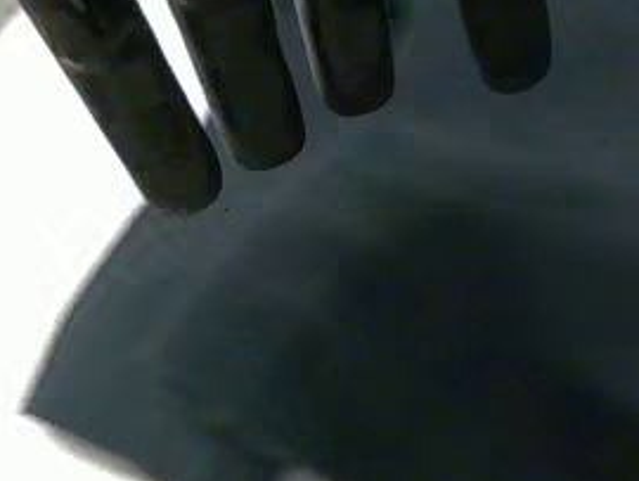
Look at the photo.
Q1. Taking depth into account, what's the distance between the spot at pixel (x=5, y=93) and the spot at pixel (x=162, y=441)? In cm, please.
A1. 35.7 cm

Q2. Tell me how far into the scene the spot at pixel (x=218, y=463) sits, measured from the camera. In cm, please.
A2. 27.4 cm

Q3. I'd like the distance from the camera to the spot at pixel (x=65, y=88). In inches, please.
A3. 21.5 in

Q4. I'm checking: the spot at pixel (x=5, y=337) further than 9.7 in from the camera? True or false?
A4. true

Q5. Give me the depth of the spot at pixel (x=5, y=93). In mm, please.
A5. 588 mm

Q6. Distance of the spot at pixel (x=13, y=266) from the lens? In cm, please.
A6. 45.1 cm

